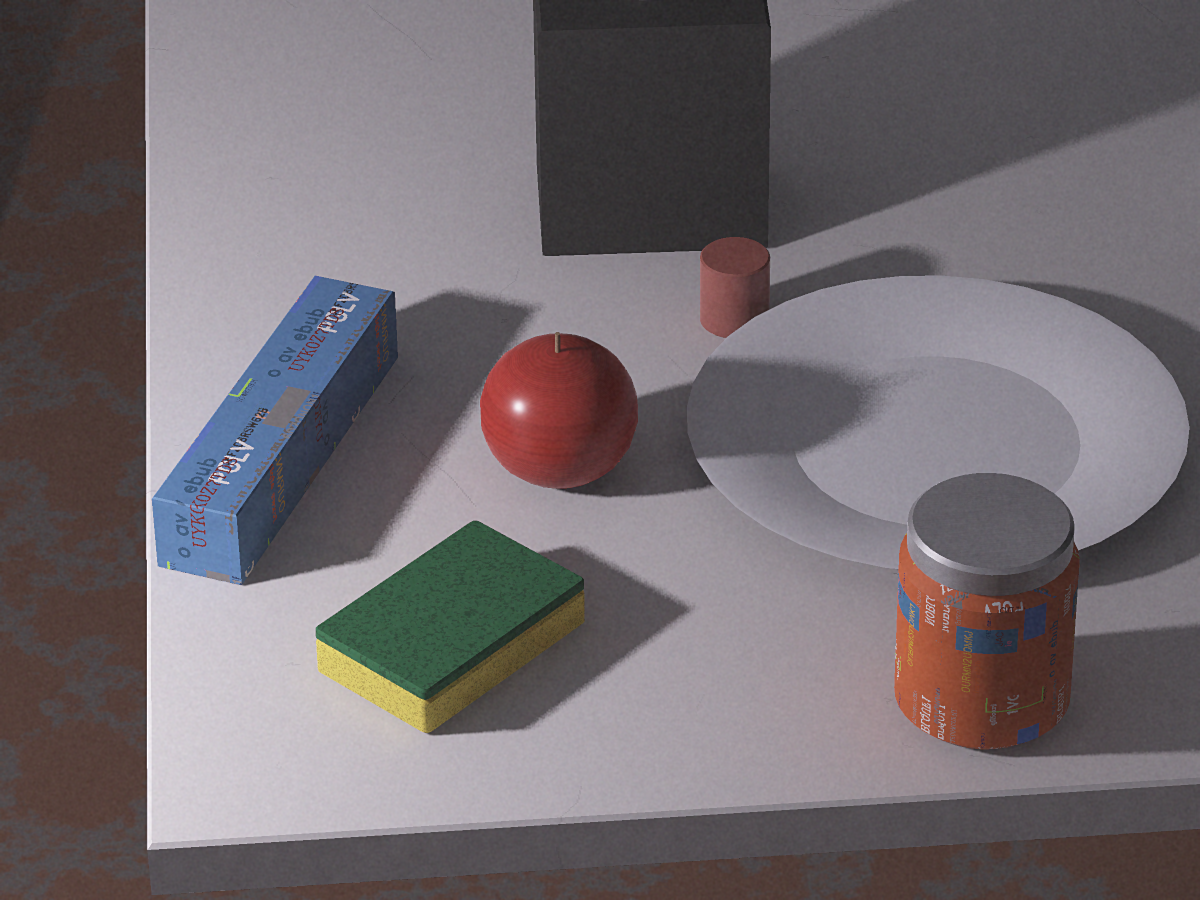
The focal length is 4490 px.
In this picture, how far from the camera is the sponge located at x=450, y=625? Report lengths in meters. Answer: 2.00 metres
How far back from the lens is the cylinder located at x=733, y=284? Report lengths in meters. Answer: 2.20 metres
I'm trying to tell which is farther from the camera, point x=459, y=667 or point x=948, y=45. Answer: Point x=948, y=45
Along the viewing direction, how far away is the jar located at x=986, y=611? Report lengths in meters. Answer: 1.92 metres
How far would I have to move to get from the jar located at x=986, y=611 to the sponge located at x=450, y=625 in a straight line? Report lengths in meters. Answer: 0.25 metres
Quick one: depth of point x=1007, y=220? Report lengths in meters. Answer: 2.30 metres
